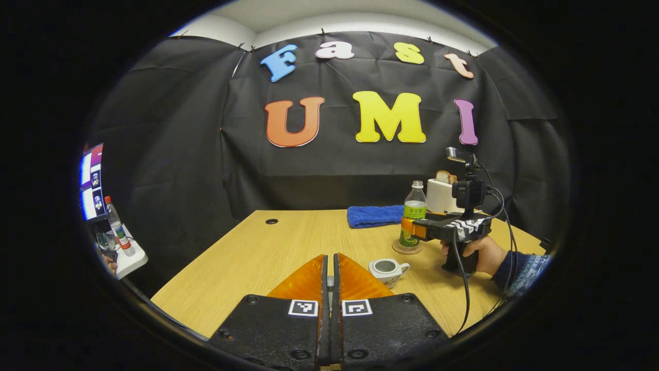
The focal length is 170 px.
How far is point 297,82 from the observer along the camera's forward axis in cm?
70.8

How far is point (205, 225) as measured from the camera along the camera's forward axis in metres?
0.601

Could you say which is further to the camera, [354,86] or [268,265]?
[354,86]

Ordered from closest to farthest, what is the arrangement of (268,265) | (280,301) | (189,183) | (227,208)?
(280,301) → (268,265) → (189,183) → (227,208)

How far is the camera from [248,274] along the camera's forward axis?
11.52 inches

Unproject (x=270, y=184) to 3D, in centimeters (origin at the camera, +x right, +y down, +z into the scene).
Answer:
(-28.3, -2.3, 76.8)

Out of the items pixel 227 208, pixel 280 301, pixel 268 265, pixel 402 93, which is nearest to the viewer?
pixel 280 301

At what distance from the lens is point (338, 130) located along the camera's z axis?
70.9 cm

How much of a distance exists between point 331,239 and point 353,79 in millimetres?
837

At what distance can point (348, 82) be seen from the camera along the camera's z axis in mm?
669

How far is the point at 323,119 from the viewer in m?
0.713

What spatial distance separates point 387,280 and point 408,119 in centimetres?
74.4

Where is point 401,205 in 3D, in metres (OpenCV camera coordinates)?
(0.343, 0.091, 0.720)

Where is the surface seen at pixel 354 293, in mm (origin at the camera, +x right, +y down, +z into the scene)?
(16, 72, 80)

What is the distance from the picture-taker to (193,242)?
1.708 feet

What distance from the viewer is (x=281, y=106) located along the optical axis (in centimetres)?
72.8

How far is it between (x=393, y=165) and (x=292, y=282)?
2.316 ft

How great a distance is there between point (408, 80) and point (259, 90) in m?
0.819

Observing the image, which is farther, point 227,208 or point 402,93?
point 227,208

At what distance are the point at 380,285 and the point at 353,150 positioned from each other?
2.241 ft

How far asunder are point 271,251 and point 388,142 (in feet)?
2.198

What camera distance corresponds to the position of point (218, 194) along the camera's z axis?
69.4 centimetres

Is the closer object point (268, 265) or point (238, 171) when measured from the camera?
point (268, 265)
